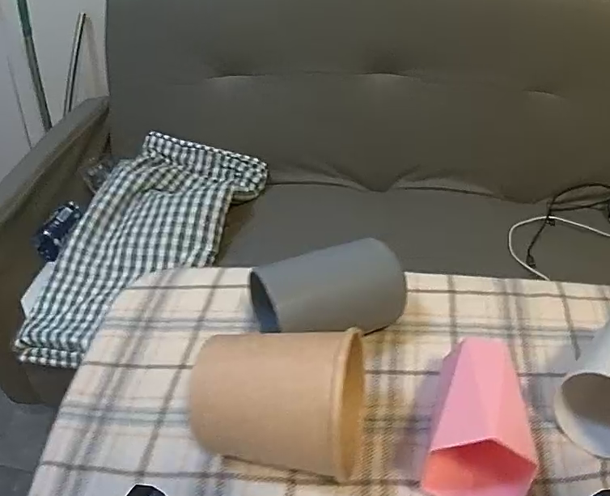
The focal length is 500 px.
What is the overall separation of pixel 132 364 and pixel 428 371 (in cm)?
22.4

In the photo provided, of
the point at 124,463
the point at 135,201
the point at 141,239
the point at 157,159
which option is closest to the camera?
the point at 124,463

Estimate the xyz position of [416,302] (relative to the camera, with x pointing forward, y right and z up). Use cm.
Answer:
(40.4, 9.2, -4.4)

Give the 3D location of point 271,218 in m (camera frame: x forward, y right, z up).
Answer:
(0.892, -0.060, 0.053)

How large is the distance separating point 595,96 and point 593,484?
0.82 m

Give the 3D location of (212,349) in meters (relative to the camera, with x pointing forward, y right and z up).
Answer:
(0.271, -0.052, -0.055)

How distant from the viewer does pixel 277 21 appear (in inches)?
34.34

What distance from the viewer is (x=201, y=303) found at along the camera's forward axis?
0.41 m

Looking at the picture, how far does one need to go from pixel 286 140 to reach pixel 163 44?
325 millimetres

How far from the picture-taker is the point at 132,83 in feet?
3.16

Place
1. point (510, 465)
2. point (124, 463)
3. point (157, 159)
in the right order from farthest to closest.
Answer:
point (157, 159) > point (124, 463) > point (510, 465)

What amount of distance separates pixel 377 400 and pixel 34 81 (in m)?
1.05

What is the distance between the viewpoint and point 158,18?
2.932 feet

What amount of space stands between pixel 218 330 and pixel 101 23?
937 millimetres

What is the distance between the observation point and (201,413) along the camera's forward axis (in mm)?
256

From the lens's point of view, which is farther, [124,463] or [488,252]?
[488,252]

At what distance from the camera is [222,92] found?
0.94 m

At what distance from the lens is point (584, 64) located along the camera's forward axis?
80.0 cm

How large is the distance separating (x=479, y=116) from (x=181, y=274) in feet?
2.23

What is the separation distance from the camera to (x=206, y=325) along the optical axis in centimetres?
39.0

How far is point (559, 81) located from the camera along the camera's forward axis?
82.6 centimetres

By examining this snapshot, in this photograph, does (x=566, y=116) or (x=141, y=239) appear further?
(x=566, y=116)

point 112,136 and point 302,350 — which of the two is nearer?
point 302,350
